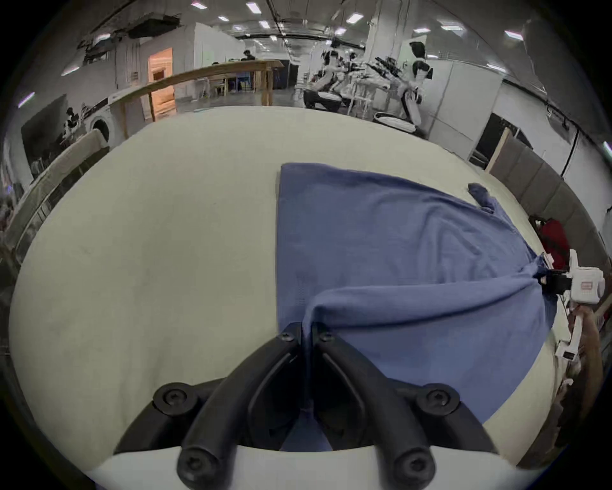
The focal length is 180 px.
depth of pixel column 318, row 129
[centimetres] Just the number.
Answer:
41.5
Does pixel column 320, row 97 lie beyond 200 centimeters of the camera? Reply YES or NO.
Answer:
YES.
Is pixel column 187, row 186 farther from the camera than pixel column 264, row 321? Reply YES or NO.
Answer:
YES.
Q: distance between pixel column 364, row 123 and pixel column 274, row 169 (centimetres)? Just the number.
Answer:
57.3
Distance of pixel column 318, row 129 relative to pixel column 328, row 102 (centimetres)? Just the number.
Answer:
316.1
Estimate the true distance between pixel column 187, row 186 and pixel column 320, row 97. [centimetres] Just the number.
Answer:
342.9
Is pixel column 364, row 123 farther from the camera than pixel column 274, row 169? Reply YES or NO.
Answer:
YES.
